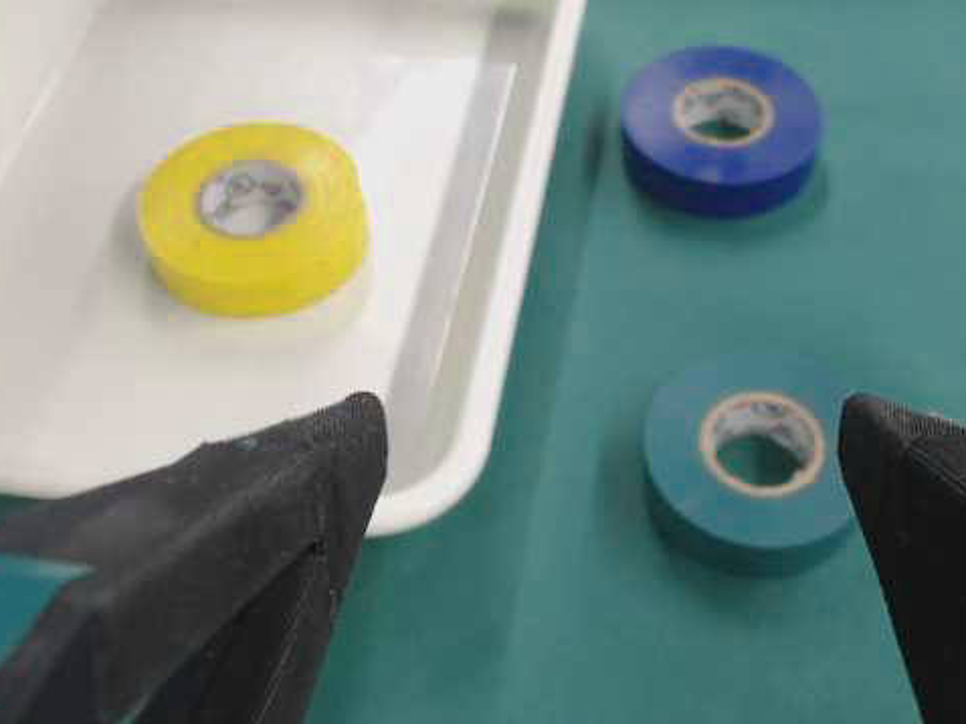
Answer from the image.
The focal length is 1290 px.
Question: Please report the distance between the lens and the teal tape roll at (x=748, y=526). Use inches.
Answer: 14.6

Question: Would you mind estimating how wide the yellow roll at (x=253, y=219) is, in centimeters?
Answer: 7.4

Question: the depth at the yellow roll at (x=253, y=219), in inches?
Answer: 17.2

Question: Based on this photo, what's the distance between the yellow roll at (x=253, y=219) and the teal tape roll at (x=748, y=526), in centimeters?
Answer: 19.8

